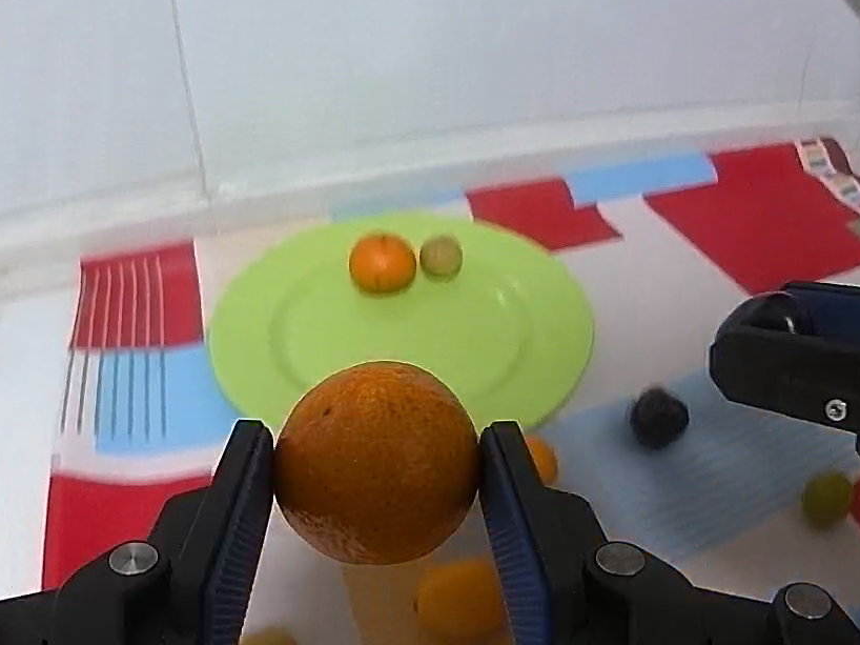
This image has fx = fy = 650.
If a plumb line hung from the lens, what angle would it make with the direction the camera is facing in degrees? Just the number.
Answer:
51
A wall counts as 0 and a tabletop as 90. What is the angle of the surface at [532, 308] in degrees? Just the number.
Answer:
73
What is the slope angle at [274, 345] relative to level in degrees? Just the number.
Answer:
22
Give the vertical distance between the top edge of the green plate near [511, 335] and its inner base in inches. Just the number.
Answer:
0.6
